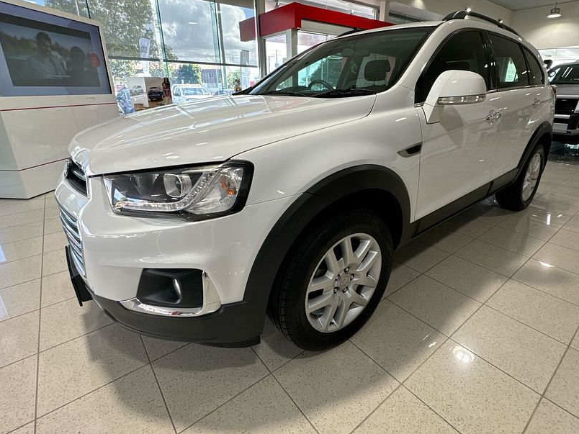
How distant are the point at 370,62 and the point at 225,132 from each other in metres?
1.03

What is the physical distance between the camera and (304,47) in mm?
6955

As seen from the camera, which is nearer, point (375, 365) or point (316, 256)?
point (316, 256)

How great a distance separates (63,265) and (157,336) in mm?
1640

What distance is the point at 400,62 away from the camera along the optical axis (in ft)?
4.95

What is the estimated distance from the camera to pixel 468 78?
4.42 feet

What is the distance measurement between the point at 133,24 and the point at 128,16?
0.14 meters

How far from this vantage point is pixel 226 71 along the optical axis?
709 cm

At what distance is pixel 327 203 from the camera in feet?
3.74

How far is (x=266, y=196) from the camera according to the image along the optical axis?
1017 mm

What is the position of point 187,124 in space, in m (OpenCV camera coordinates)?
(-0.36, -0.34, 1.19)

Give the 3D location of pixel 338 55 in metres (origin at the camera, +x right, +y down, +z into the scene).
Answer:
(0.31, -1.00, 1.91)

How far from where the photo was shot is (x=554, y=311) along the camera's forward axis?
1.65m

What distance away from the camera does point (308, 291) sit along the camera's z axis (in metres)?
1.26

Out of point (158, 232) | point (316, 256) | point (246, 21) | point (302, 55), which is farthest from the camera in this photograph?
point (246, 21)

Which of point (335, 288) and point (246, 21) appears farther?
point (246, 21)

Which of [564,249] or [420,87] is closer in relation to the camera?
[420,87]

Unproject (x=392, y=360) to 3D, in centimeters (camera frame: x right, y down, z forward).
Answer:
(45, 62, 143)

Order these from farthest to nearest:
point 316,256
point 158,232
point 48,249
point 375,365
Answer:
1. point 48,249
2. point 375,365
3. point 316,256
4. point 158,232

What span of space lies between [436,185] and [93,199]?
151 centimetres

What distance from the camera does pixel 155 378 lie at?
1446 mm

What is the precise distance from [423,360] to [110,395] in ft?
4.20

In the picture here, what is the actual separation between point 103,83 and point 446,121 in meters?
4.84
